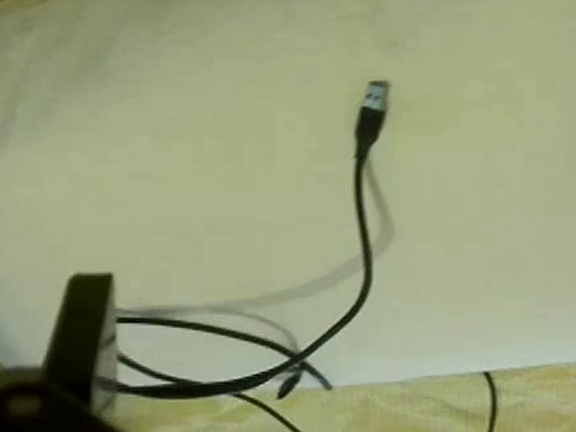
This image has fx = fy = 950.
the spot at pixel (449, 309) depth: 25.3 in.
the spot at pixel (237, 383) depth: 29.4 in.
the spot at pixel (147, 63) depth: 22.1 in.
